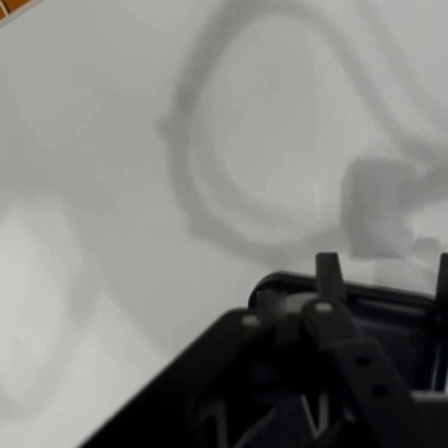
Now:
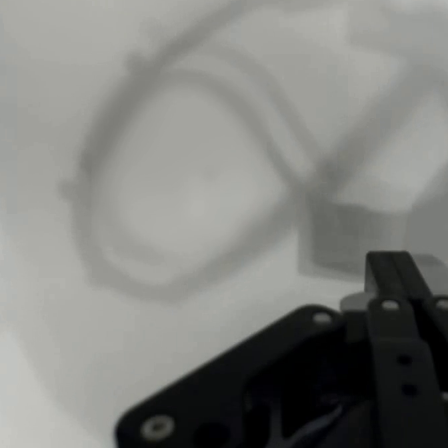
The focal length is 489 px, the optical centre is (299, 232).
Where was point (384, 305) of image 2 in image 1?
on the gripper
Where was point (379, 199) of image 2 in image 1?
hidden
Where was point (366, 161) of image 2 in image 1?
hidden
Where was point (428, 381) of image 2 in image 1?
on the gripper
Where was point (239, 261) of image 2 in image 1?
hidden
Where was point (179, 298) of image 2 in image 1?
hidden
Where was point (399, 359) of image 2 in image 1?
on the gripper
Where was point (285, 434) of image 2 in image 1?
on the gripper
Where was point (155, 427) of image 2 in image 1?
on the gripper
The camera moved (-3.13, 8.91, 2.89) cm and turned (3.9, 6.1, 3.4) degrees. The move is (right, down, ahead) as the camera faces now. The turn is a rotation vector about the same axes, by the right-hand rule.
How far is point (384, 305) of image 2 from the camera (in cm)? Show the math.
In image 1: it moves with the camera, so can't triangulate
Estimated depth ≈ 12.8 cm
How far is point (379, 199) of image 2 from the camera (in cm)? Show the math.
In image 1: hidden, so can't triangulate
Estimated depth ≈ 18.3 cm
